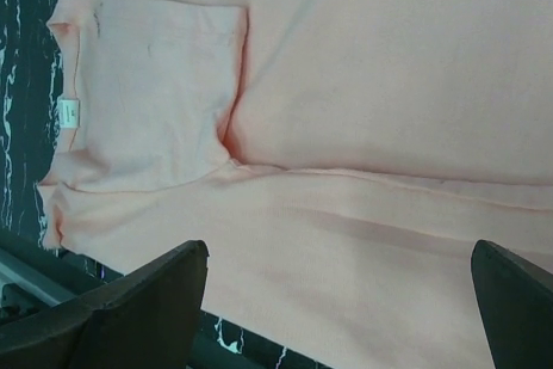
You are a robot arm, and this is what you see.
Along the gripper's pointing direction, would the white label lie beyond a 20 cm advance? yes
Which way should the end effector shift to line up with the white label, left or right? left
